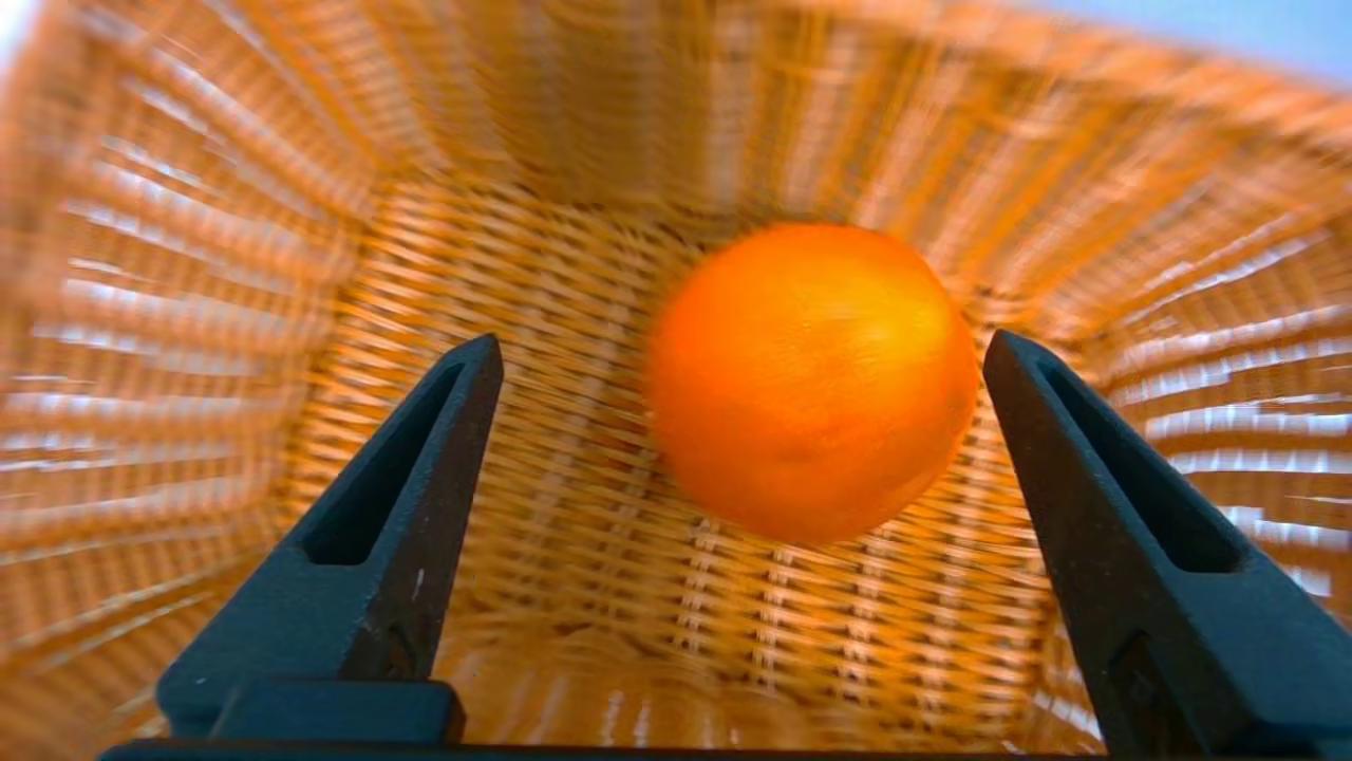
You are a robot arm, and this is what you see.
Input: Grasp planning: width of the orange at (812, 382) in cm?
Output: 6.9
Input: Depth to the orange at (812, 382), please. In cm, please.
Output: 12.9
